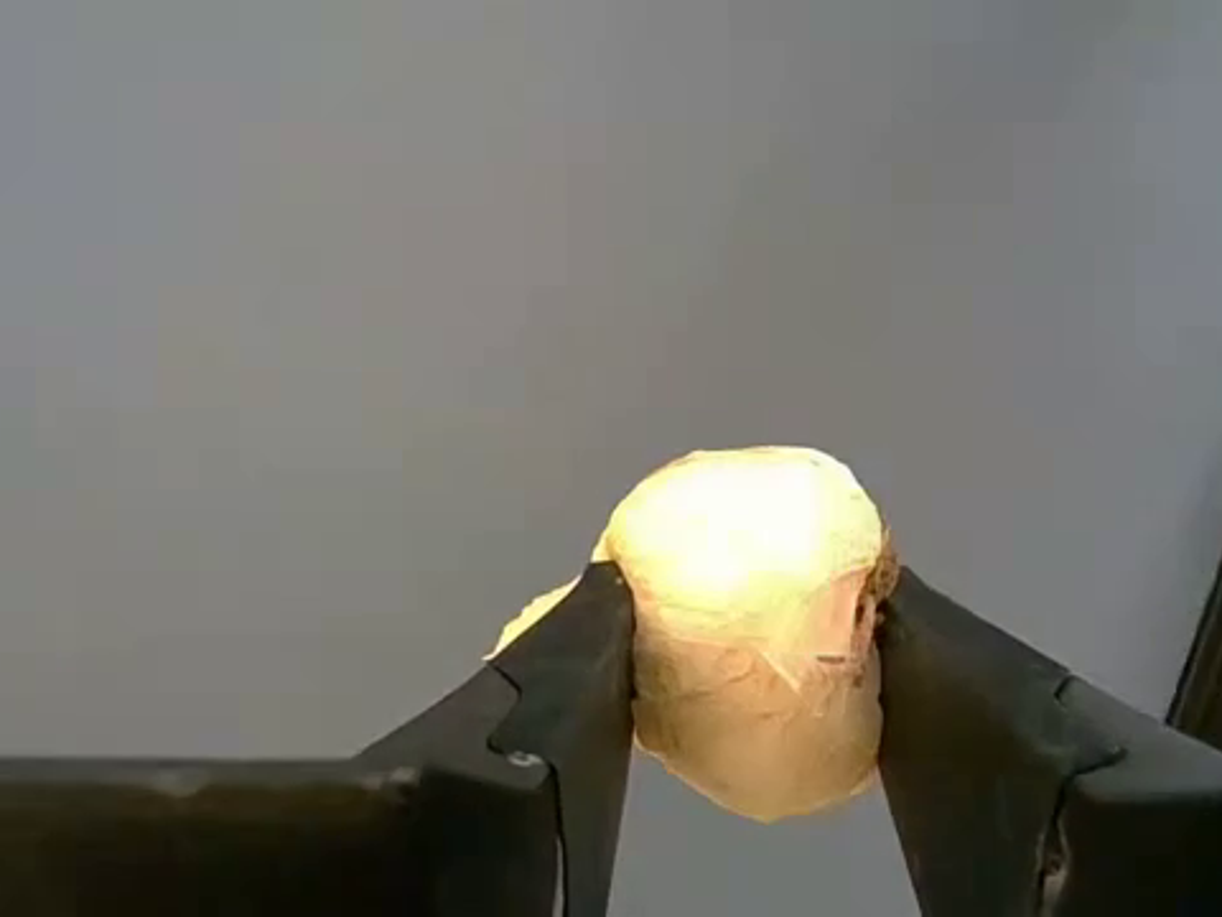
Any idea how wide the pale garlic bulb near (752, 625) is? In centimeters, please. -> 2.8 centimeters
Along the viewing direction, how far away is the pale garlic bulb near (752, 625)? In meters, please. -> 0.087 meters
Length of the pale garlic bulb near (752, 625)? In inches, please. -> 1.7 inches
